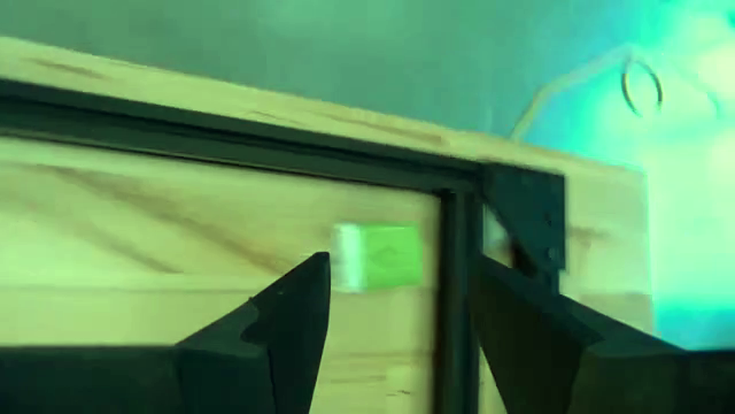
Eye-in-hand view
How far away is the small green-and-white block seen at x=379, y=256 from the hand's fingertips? The fingertips are 9.5 centimeters from the small green-and-white block seen at x=379, y=256.
